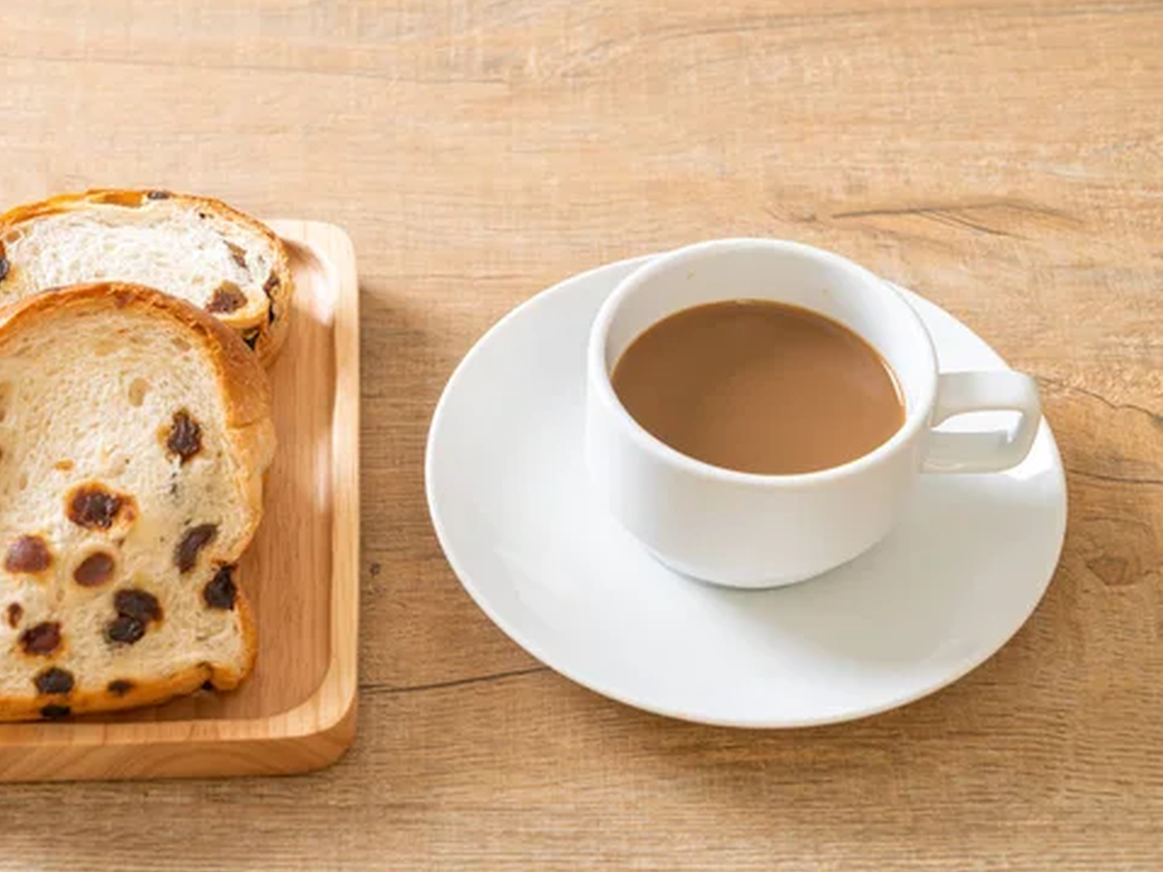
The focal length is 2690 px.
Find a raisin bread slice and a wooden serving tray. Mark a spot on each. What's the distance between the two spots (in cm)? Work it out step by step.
Raisin bread slice: pixel (95, 511), depth ≈ 64.6 cm
Wooden serving tray: pixel (273, 572), depth ≈ 67.2 cm
Gap in the image plane ≈ 4.4 cm
Depth gap = 67.2 - 64.6 = 2.6 cm
Straight-line distance = √(gap in the image plane² + depth gap²) = √(4.4² + 2.6²) = 5.1 cm
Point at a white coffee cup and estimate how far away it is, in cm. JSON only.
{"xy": [785, 506], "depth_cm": 61.4}
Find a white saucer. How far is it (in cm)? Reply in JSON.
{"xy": [693, 623], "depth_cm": 64.2}
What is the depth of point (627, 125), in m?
0.803
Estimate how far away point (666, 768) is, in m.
0.645
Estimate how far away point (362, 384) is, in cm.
72.3
